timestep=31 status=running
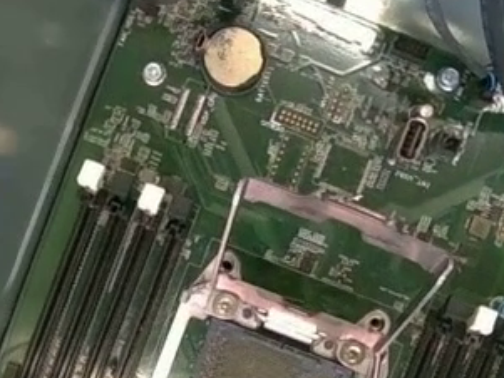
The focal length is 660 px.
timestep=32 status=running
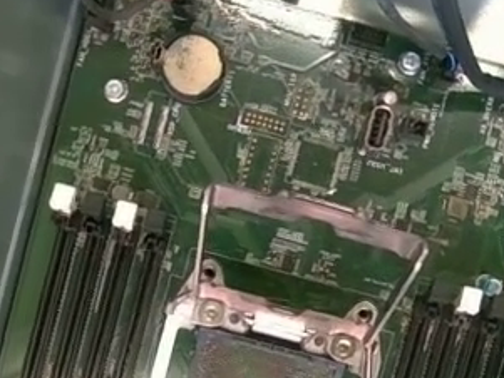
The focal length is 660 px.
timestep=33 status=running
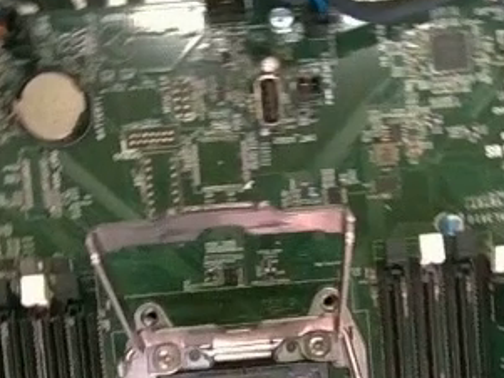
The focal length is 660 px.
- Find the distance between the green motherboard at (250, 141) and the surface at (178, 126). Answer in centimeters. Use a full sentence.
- The distance from the green motherboard at (250, 141) to the surface at (178, 126) is 2.3 cm.
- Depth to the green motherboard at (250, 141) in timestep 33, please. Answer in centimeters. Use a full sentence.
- The distance from the camera to the green motherboard at (250, 141) in timestep 33 comes out to 21.1 cm.
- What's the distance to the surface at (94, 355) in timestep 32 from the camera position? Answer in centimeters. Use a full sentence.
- The range from the camera to the surface at (94, 355) in timestep 32 is 22.7 cm.
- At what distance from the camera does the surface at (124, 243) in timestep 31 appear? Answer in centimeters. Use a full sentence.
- Along the camera's viewing axis, the surface at (124, 243) in timestep 31 is 23.1 cm out.
